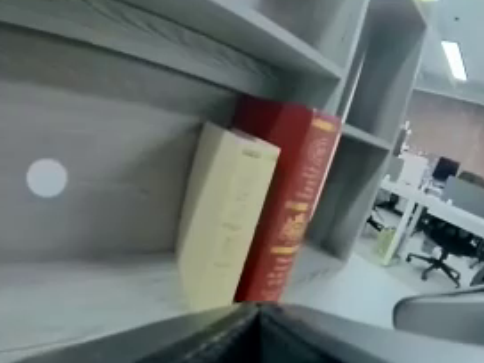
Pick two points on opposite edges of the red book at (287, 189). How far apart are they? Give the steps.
True span ≈ 22.2 cm
Edges: (287, 104), (287, 280)
Apparent span = 280 - 104 = 176 px
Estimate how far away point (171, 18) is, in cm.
26.7
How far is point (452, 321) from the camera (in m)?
0.104
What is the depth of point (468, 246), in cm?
228.2
